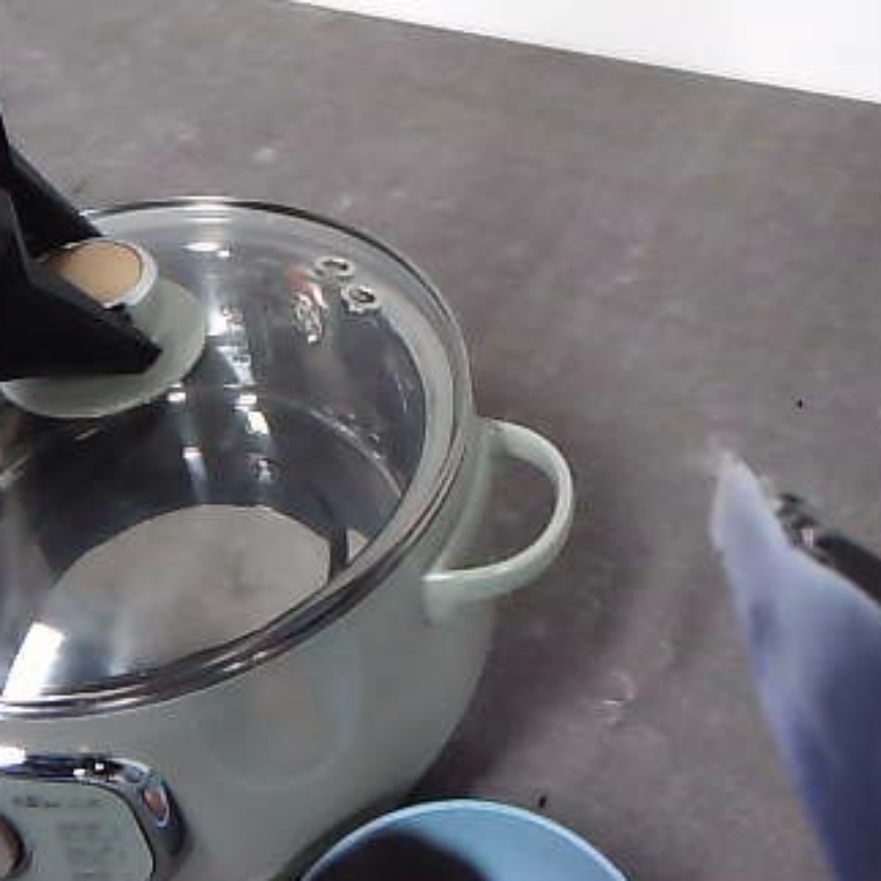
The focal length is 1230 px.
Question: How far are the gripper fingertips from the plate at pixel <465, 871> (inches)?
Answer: It measures 12 inches.

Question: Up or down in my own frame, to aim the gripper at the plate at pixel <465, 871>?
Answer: You'd move down.

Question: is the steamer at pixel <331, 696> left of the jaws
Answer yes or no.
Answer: Yes

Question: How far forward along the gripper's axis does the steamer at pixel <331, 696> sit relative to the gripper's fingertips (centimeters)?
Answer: Estimated 18 centimeters.

